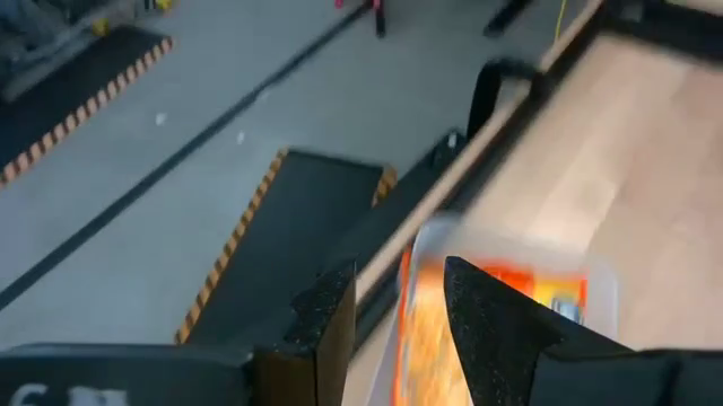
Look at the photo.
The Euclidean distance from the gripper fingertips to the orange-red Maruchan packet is 11 cm.
